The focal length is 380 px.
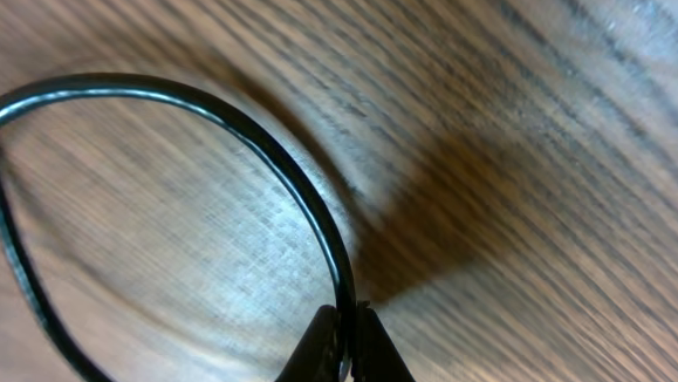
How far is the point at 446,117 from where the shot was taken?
0.236 ft

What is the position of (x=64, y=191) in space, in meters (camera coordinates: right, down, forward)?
(-0.080, 0.000, 0.113)

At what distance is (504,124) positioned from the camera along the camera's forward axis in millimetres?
70

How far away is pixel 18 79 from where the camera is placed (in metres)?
0.10

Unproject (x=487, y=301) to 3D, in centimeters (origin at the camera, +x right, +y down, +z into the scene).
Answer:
(3.6, 2.7, 9.1)

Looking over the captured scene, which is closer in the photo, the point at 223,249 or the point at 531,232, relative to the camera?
the point at 531,232

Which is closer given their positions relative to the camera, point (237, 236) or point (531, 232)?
point (531, 232)

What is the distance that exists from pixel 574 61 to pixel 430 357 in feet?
0.27

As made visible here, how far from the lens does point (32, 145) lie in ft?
0.35

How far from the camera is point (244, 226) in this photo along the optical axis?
10.0cm

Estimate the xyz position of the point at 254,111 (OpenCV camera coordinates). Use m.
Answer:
(-0.018, -0.017, 0.083)

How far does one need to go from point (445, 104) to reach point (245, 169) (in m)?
0.05

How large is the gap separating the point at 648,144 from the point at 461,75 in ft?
0.12

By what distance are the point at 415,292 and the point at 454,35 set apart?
0.06m

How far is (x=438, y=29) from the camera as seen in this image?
6.5 cm

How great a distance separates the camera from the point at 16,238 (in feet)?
0.42

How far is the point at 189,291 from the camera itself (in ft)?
0.39

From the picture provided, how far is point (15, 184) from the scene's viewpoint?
11.7cm

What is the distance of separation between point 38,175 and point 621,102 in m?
0.14

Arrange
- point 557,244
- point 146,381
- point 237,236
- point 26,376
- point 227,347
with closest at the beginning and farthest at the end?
1. point 557,244
2. point 237,236
3. point 227,347
4. point 146,381
5. point 26,376

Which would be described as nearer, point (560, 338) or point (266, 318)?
point (560, 338)

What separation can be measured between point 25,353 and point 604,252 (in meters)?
0.23

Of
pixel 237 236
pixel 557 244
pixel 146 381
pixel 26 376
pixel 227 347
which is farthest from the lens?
pixel 26 376
